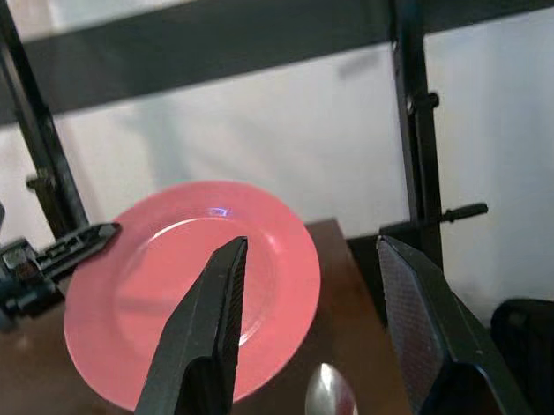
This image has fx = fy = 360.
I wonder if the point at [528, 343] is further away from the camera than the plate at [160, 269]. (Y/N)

Y

